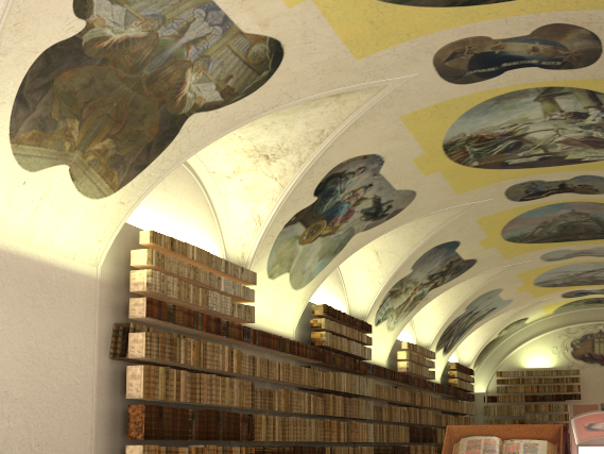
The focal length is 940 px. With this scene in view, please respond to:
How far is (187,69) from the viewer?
39.7 feet

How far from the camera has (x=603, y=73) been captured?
14803mm

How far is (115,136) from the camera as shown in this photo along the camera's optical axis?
1211 cm

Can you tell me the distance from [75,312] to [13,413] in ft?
6.03

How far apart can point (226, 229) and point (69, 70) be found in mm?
6851

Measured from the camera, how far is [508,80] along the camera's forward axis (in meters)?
15.3

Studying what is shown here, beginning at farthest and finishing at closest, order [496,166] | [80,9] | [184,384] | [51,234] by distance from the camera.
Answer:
1. [496,166]
2. [184,384]
3. [51,234]
4. [80,9]

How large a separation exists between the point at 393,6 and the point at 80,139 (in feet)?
14.4

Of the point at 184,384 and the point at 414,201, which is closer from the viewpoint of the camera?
the point at 184,384

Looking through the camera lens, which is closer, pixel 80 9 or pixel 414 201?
pixel 80 9

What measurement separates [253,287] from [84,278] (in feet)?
18.1

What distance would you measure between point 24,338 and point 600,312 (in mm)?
32370

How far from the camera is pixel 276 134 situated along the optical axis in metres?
15.7

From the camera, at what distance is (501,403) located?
3994 centimetres

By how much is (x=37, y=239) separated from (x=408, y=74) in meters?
6.20

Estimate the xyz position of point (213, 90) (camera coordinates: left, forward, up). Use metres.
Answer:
(1.19, 12.80, 1.82)

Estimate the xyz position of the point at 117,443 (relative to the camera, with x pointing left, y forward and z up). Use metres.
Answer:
(2.63, 13.20, -3.08)

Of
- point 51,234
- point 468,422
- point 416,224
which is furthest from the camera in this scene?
point 468,422

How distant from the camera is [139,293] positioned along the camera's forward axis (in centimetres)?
1351

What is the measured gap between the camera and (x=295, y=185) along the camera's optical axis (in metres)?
16.5

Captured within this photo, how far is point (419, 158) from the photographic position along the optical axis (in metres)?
18.1

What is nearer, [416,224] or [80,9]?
[80,9]

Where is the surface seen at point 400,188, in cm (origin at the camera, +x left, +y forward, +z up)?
(-201, 1927, 77)
